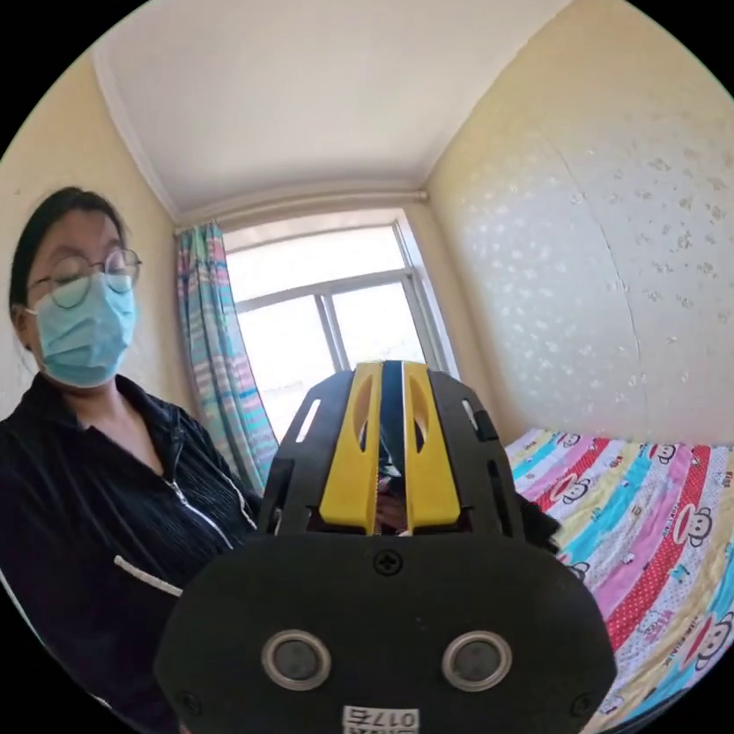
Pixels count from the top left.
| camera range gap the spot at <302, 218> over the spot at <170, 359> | 0.43 meters |
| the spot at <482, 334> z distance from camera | 1.94 meters |
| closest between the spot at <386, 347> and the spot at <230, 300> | The spot at <230, 300> |
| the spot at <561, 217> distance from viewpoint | 0.97 meters |
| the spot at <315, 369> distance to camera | 1.94 meters |
